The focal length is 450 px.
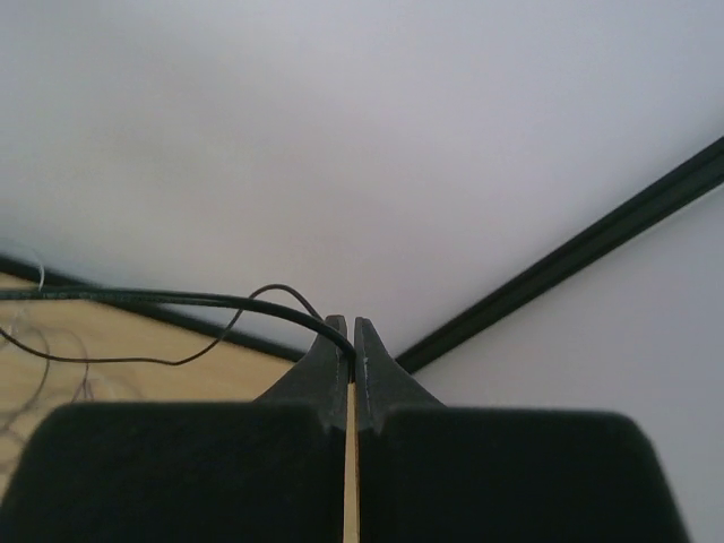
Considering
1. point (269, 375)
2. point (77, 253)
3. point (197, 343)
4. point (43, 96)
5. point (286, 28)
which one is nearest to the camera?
point (286, 28)

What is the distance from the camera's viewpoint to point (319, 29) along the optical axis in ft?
1.140

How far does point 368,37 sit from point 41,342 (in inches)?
17.80

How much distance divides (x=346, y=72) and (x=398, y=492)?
15.35 inches

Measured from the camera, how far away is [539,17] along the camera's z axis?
0.345 m

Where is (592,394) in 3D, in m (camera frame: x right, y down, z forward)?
(0.262, 0.135, 0.463)

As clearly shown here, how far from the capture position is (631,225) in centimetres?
48.2

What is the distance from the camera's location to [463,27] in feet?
1.147

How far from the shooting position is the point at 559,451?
29mm

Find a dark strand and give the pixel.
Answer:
(170,299)

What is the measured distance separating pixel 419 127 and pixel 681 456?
382 mm

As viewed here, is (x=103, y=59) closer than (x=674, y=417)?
Yes

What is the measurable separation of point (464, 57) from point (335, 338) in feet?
1.096

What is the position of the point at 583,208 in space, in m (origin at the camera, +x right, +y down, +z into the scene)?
(0.269, -0.069, 0.497)

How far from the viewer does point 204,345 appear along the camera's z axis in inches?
23.11

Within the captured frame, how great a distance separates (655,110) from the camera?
16.03 inches

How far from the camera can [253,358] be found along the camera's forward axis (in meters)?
0.622

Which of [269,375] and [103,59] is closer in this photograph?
[103,59]
